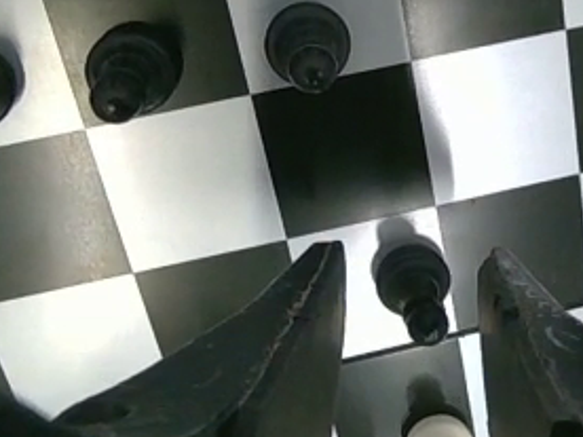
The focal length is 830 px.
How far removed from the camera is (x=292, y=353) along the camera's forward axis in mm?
96

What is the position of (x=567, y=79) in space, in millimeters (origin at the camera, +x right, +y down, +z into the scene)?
(56, -28, 160)

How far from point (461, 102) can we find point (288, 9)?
3.9cm

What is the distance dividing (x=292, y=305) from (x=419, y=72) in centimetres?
6.6

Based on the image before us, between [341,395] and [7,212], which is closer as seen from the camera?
[7,212]

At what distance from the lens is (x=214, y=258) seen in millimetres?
174

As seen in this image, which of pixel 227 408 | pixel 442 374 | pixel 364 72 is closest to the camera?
pixel 227 408

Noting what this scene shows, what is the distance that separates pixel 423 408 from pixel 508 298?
0.089 meters

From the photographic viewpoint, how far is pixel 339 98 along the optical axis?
0.160 metres

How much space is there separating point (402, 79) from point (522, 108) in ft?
0.085

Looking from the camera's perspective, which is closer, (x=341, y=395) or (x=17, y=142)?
(x=17, y=142)

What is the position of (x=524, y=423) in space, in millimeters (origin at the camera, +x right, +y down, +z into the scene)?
(21, 18, 73)

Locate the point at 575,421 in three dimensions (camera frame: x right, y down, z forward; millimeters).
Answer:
(24, 17, 69)

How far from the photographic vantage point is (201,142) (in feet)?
0.537

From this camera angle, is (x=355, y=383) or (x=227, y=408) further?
(x=355, y=383)

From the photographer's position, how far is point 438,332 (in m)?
0.161

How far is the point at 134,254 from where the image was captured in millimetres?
174

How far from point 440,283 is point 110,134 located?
72mm

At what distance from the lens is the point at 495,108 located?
0.162m

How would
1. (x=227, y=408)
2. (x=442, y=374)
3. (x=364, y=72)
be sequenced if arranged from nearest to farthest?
1. (x=227, y=408)
2. (x=364, y=72)
3. (x=442, y=374)

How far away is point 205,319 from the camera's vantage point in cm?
18.0

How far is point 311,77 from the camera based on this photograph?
14.8cm

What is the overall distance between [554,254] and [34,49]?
113 millimetres
